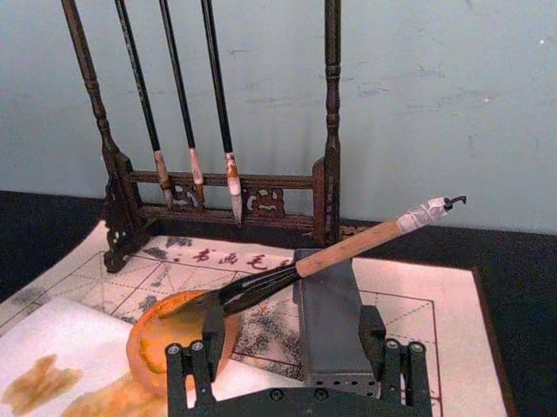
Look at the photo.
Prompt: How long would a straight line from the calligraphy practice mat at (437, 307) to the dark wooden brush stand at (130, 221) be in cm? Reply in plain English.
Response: The calligraphy practice mat at (437, 307) and the dark wooden brush stand at (130, 221) are 35 centimetres apart.

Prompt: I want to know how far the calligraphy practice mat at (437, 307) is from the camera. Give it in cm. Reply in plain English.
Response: The picture puts the calligraphy practice mat at (437, 307) at a depth of 31 centimetres.

